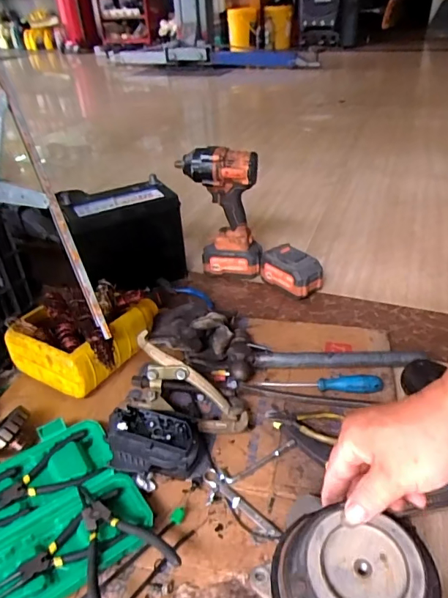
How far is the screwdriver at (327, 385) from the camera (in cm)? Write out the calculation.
Edge pixels: (254, 384), (384, 384)
Actual size parallel to the image plane ≈ 20.8 cm
Apparent size = 384 - 254 = 130 px
Focal length ≈ 440 px
Distance = focal length · actual size / apparent size = 440 · 20.8 / 130 = 70.4 cm
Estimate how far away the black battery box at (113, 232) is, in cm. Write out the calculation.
Edge pixels: (68, 225), (180, 205)
Actual size parallel to the image plane ≈ 25.4 cm
Apparent size = √((180 - 68)² + (225 - 205)²) = 114 px
Distance = focal length · actual size / apparent size = 440 · 25.4 / 114 = 98.0 cm
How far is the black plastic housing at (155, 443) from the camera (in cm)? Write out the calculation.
Edge pixels: (108, 443), (203, 443)
Actual size parallel to the image plane ≈ 12.8 cm
Apparent size = 203 - 108 = 95 px
Distance = focal length · actual size / apparent size = 440 · 12.8 / 95 = 59.3 cm
